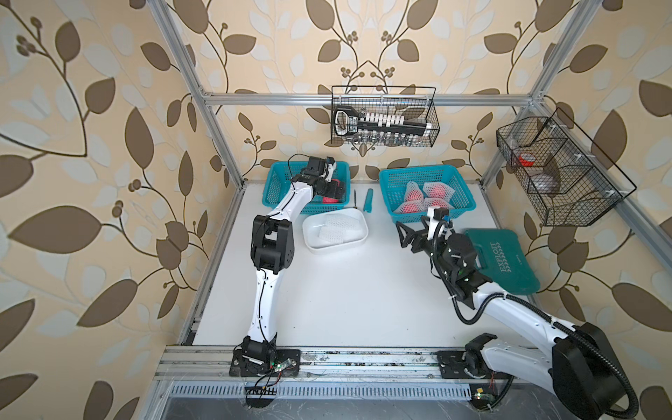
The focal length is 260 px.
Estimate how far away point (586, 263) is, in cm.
75.0
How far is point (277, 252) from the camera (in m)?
0.623
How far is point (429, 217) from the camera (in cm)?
69.8
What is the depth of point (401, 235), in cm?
75.3
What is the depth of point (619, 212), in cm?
62.0
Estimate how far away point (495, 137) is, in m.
0.890
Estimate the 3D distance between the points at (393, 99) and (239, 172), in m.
0.781
